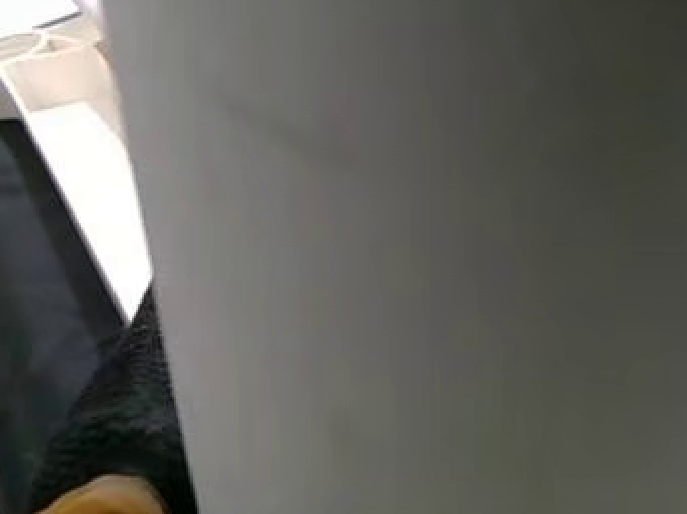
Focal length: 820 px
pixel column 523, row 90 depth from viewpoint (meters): 0.040
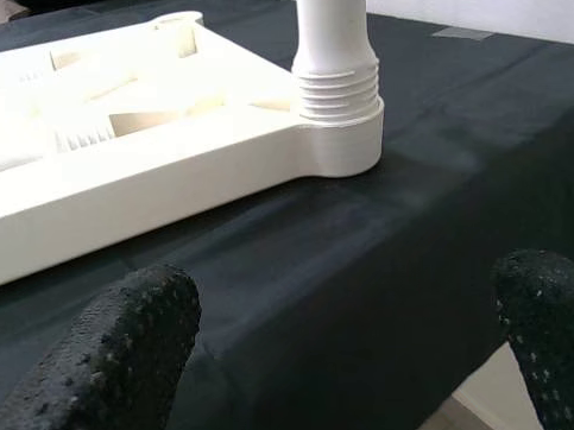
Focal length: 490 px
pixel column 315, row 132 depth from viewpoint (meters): 0.272
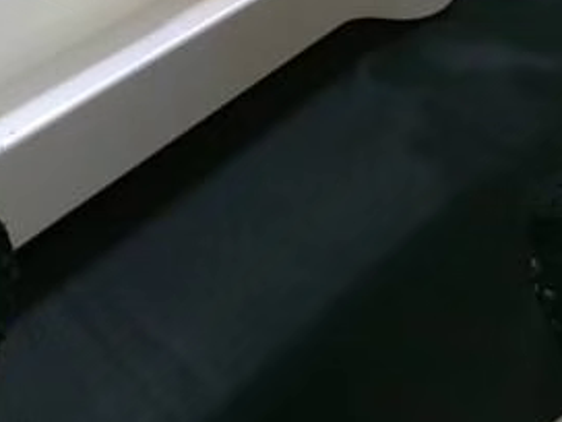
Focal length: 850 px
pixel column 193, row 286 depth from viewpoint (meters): 0.184
